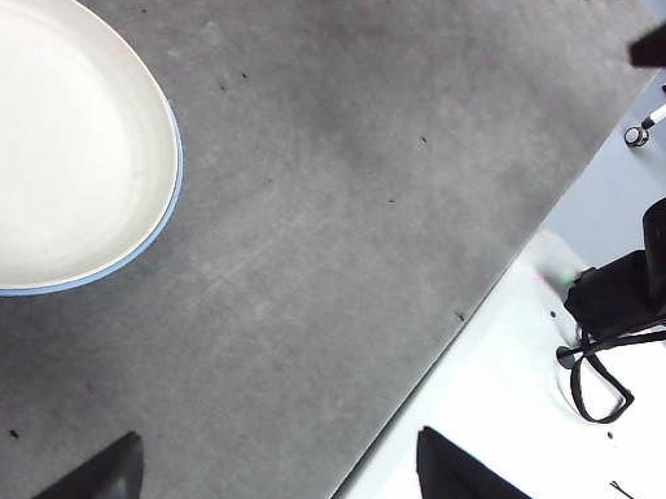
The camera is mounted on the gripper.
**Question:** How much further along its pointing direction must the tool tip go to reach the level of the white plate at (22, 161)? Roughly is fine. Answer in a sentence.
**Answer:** In the pointing direction, the distance still to close between the jaws and the white plate at (22, 161) is 0.24m.

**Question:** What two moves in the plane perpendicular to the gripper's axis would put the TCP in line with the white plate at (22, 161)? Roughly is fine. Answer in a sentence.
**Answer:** The in-plane displacement from the gripper axis to the white plate at (22, 161) amounts to 0.15m left and 0.03m up.

